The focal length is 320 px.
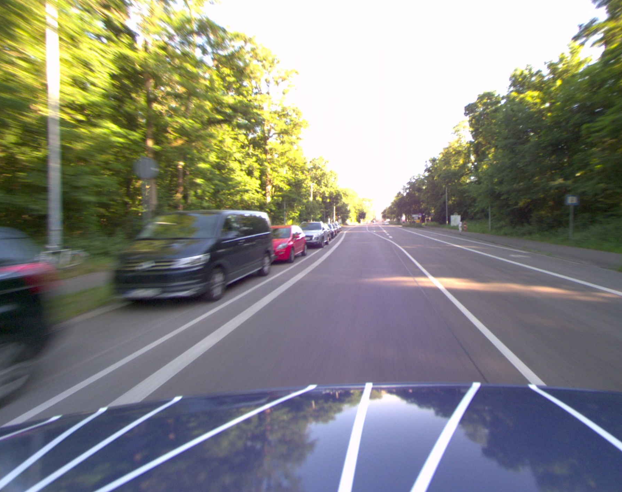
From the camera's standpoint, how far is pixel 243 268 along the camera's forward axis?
820 centimetres

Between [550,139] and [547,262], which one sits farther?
[550,139]

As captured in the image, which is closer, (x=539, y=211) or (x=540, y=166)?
(x=540, y=166)

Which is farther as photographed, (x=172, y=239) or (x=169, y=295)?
(x=172, y=239)

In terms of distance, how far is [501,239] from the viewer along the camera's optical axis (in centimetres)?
2387

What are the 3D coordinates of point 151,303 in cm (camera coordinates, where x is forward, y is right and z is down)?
(612, -262, 95)

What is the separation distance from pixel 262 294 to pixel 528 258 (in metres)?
12.2

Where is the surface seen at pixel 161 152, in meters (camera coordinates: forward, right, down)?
(17.37, -7.27, -4.75)

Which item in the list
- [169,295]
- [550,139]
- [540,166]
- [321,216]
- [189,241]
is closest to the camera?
[169,295]

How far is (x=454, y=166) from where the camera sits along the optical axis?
5586 cm

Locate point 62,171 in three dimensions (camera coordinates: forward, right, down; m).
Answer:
(12.62, -8.35, -2.66)

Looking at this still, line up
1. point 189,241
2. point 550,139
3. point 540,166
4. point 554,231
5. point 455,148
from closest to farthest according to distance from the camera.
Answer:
point 189,241 < point 550,139 < point 540,166 < point 554,231 < point 455,148

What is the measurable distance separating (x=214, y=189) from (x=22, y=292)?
794 inches

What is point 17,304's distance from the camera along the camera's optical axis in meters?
3.65

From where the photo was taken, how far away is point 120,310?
7.07 m

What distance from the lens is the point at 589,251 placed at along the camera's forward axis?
14.1 meters

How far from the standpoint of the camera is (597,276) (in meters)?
8.52

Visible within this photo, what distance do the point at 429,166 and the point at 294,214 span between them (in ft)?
137

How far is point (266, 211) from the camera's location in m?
35.6

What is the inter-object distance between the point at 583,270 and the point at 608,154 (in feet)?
30.5

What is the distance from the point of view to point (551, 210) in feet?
69.0

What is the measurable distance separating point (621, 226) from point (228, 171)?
24789mm

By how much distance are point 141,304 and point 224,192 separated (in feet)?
66.0
